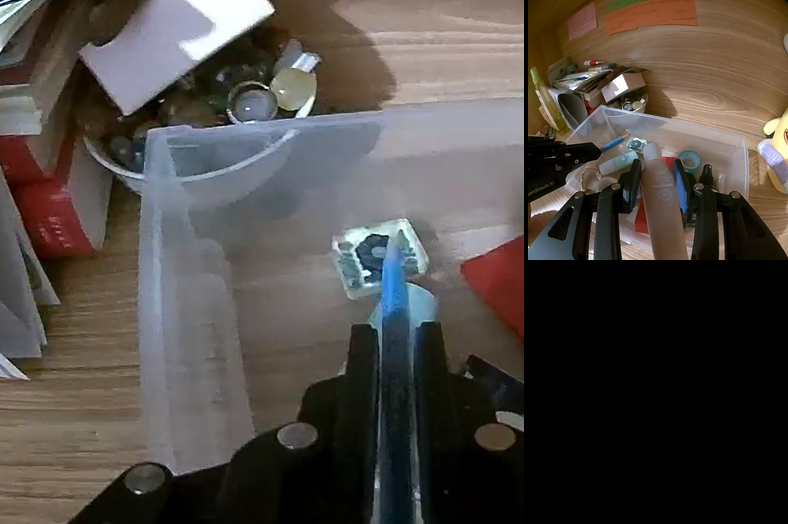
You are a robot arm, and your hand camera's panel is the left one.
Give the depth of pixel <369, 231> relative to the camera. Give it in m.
Approximately 0.207 meters.
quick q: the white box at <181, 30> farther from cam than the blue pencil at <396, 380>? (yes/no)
Yes
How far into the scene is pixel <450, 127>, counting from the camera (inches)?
The depth is 6.7 inches.
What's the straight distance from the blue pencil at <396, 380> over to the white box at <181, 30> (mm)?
About 142 millimeters apart.
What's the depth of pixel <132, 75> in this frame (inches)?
7.1 inches, roughly.
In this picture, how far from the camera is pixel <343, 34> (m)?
About 0.252 meters from the camera.
